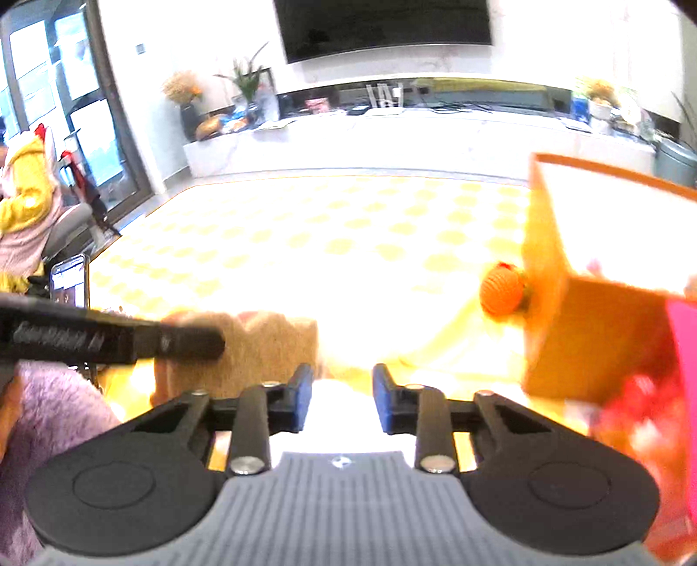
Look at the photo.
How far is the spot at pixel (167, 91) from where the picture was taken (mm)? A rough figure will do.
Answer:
~1845 mm
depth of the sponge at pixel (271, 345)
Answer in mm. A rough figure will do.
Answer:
~197 mm
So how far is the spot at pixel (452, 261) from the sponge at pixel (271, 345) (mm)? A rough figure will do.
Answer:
~234 mm
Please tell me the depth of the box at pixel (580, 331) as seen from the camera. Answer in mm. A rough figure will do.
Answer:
~159 mm
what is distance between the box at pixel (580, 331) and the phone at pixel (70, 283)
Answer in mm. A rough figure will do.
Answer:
~463 mm
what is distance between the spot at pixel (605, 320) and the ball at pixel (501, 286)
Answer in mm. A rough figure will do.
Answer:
~122 mm
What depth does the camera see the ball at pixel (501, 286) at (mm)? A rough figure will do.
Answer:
~263 mm
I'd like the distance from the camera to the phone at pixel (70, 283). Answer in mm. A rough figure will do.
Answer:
~270 mm
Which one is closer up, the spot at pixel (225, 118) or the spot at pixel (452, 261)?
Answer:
the spot at pixel (452, 261)
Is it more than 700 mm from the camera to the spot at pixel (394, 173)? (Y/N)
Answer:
Y
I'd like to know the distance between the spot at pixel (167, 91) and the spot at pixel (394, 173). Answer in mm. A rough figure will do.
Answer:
~1836 mm
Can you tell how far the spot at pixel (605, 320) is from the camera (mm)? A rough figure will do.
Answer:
~144 mm
